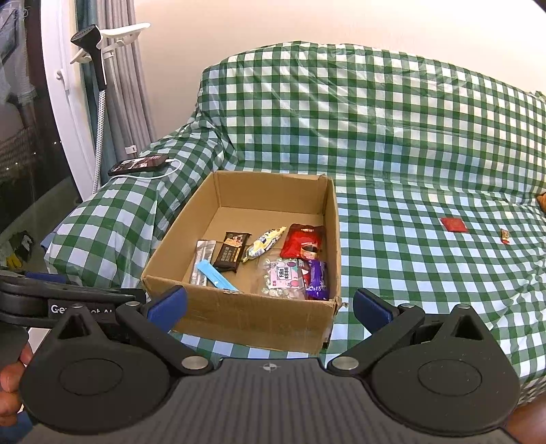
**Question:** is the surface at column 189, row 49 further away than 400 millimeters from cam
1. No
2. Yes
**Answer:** 2. Yes

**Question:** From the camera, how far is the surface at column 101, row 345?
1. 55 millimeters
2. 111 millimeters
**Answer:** 1. 55 millimeters

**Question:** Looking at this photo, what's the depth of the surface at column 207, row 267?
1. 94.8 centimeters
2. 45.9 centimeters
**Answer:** 2. 45.9 centimeters

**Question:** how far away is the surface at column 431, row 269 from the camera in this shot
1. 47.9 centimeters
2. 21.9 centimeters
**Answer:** 1. 47.9 centimeters

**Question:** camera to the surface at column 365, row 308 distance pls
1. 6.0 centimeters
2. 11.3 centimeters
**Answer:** 2. 11.3 centimeters

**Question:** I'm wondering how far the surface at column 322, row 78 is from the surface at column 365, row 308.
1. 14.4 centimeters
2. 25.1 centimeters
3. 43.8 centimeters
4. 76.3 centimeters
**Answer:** 4. 76.3 centimeters

